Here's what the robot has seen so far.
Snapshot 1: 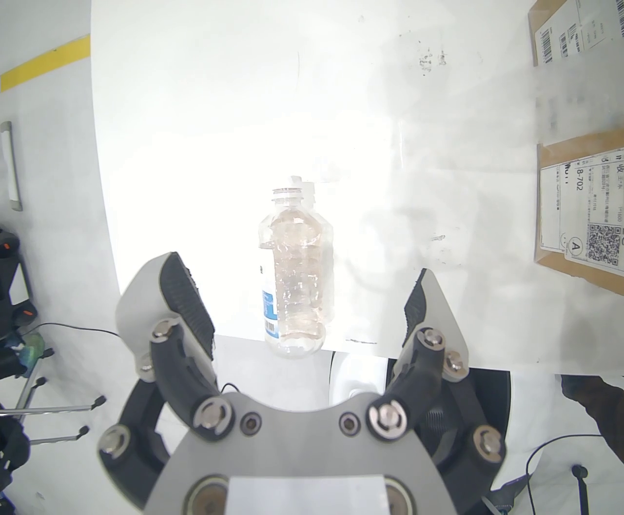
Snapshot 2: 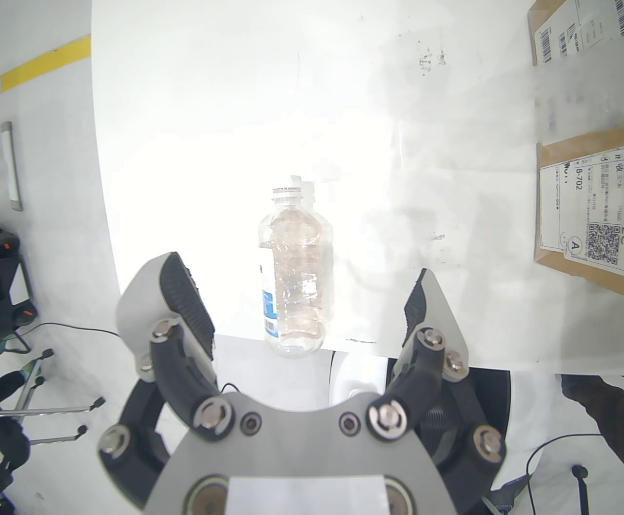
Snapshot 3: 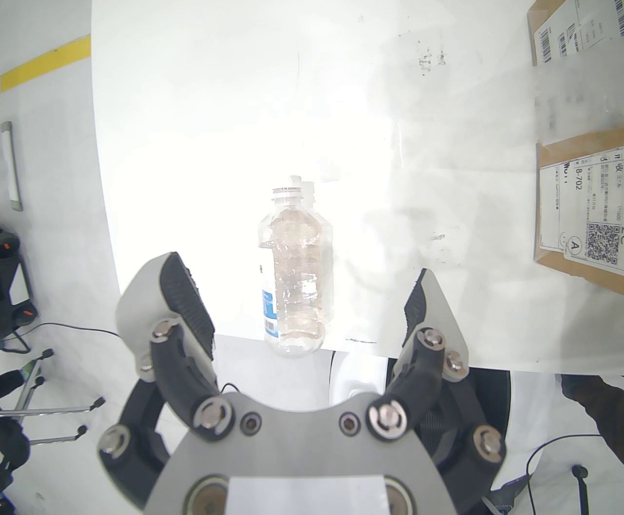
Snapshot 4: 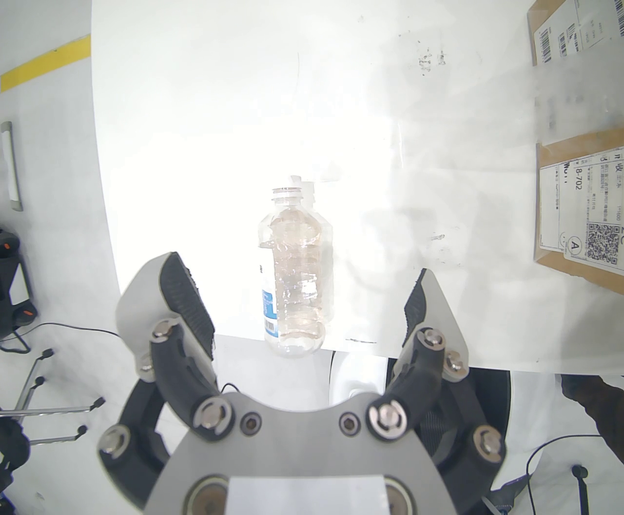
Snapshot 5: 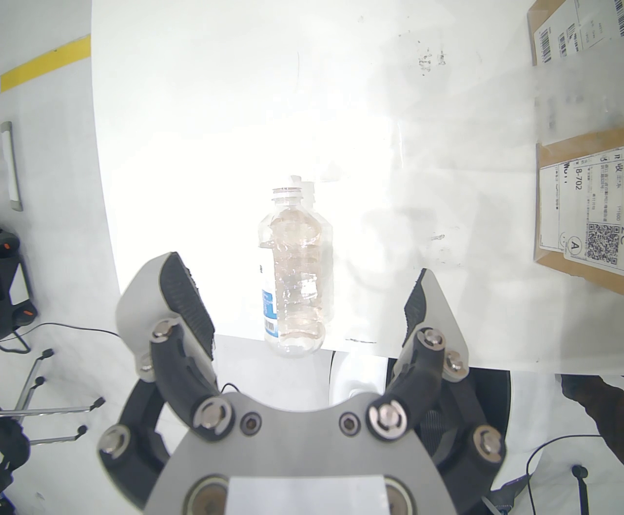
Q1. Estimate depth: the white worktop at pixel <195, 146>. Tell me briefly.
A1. Somewhere near 269 millimeters.

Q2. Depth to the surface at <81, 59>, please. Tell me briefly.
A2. Looks like 928 millimeters.

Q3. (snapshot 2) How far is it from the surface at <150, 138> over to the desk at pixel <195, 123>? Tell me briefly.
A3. approx 67 millimeters

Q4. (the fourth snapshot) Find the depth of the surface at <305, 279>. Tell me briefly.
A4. I'd estimate 245 millimeters.

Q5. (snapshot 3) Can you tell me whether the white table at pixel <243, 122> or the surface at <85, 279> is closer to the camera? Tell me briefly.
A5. It looks like the white table at pixel <243, 122> is nearer.

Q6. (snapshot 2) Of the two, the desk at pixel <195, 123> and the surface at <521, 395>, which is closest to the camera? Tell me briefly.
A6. Going with the desk at pixel <195, 123>.

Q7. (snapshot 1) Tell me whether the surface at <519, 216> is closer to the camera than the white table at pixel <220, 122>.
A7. yes

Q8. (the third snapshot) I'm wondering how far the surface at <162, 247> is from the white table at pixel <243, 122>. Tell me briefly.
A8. Around 193 millimeters.

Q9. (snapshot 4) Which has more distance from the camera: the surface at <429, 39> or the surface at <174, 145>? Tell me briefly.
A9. The surface at <174, 145>.

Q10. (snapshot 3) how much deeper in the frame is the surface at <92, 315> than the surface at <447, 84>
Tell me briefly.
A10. 1023 millimeters farther.

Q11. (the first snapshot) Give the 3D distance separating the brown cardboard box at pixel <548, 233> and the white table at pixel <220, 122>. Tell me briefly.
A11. It comes to 347 millimeters.

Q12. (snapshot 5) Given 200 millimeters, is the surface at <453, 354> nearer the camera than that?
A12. yes

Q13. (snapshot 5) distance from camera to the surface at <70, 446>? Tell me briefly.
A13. About 1624 millimeters.

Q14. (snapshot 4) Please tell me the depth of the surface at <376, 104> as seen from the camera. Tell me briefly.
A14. 222 millimeters.

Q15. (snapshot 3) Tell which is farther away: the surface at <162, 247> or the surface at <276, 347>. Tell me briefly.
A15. The surface at <162, 247>, I'd say.

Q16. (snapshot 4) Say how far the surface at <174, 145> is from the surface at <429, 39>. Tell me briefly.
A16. About 290 millimeters apart.

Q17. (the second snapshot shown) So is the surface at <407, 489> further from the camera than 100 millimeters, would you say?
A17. no

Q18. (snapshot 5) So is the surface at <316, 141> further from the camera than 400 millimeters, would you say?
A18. no

